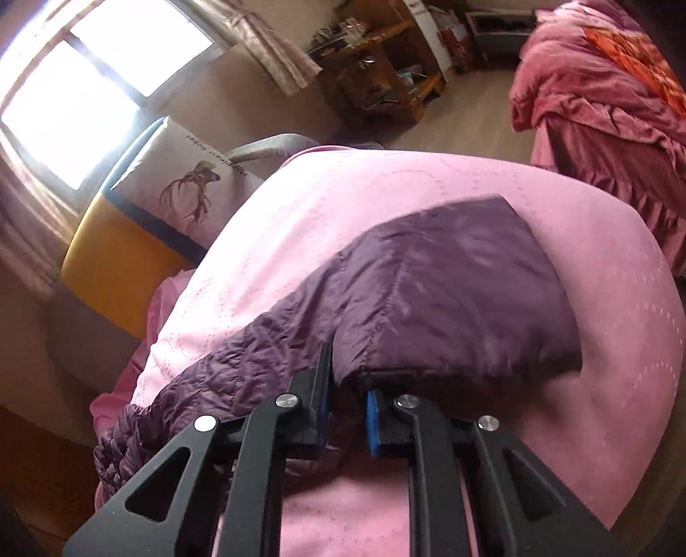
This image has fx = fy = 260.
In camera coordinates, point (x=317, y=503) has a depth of 14 cm.
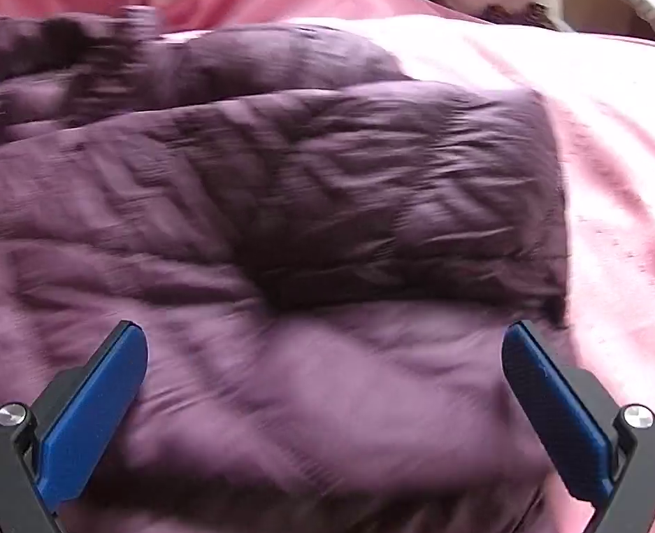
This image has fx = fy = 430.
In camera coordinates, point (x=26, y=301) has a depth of 13 cm.
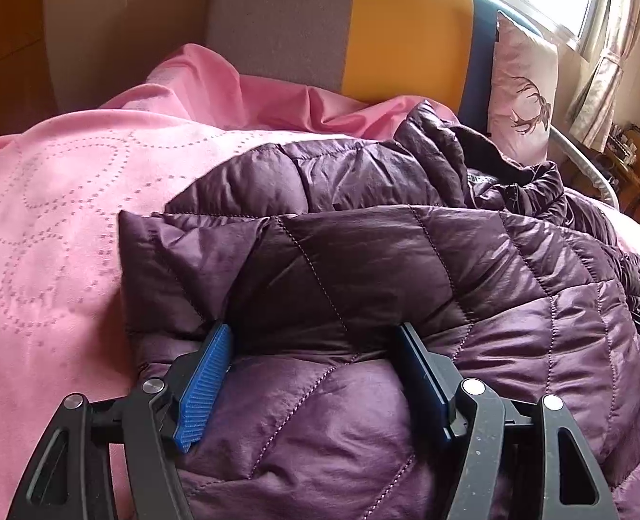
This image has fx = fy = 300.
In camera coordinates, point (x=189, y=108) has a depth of 48 cm.
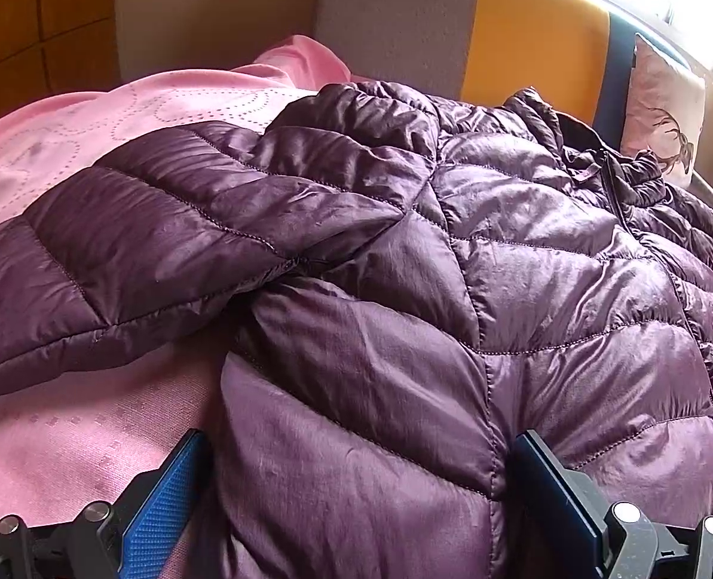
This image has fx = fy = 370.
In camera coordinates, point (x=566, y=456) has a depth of 10 cm.
